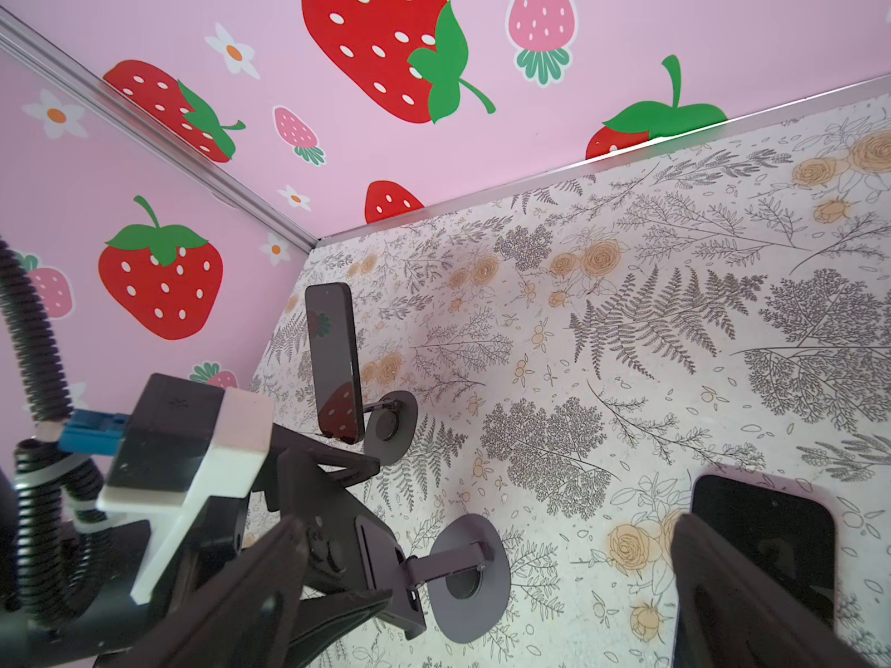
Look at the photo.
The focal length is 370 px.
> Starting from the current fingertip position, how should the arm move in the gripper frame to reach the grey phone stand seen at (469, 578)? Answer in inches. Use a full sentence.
Measured from the fingertips in the gripper frame, the grey phone stand seen at (469, 578) lies 0.7 inches to the left, 8.9 inches down and 5.1 inches forward.
